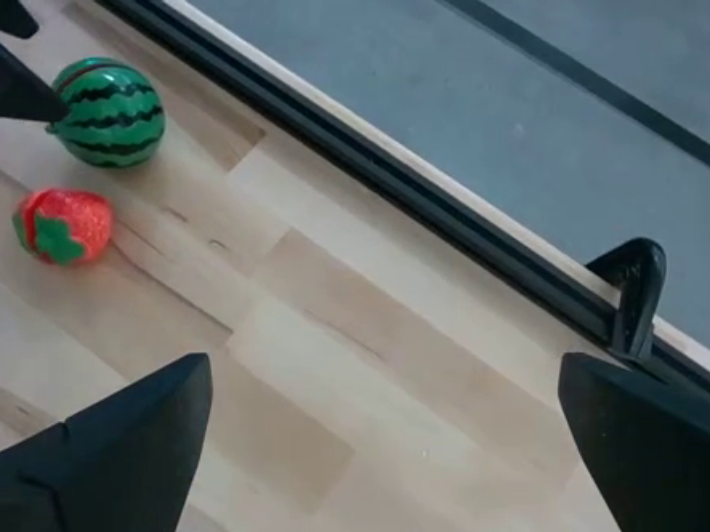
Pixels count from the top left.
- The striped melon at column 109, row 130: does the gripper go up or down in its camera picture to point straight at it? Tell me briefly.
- Looks like up.
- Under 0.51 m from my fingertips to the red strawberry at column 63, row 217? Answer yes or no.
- yes
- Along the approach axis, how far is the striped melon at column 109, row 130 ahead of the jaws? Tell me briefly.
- Looks like 0.205 m.
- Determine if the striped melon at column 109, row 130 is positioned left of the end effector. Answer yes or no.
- yes
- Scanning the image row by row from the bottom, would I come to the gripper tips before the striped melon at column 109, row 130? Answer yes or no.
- Yes.
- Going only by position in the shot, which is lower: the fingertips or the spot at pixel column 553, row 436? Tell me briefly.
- The spot at pixel column 553, row 436 is lower in the shot.
